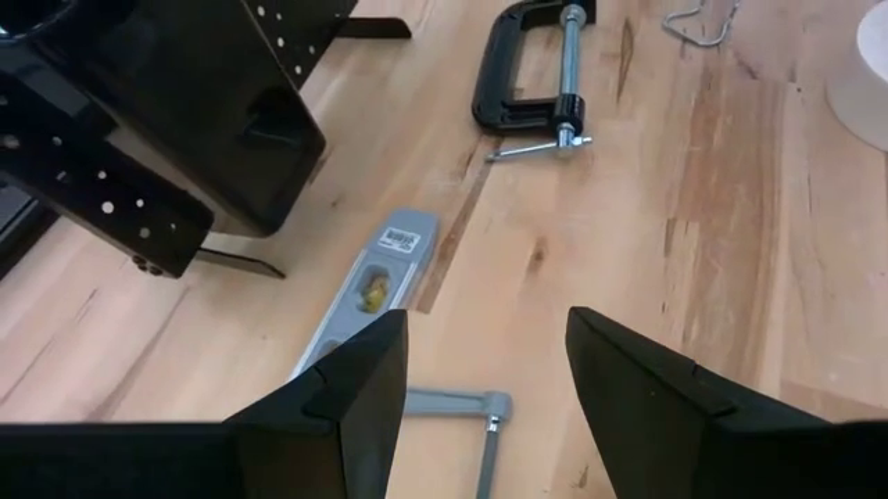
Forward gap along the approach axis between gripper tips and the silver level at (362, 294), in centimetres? 14.8 cm
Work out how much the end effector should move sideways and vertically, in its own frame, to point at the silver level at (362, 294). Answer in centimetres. left: 6.1 cm, down: 5.9 cm
